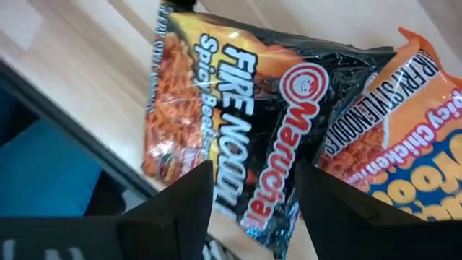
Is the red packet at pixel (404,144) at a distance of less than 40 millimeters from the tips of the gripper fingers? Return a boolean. False
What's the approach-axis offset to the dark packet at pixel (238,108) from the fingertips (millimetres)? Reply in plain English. Estimated 14 millimeters.
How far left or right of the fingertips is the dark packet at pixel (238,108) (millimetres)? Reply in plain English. My estimate is 9 millimeters to the left.
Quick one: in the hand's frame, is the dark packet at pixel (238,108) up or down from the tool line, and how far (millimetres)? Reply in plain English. Approximately 26 millimeters up.
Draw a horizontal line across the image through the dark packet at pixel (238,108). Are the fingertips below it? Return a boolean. True.
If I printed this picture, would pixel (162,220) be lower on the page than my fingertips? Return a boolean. True.
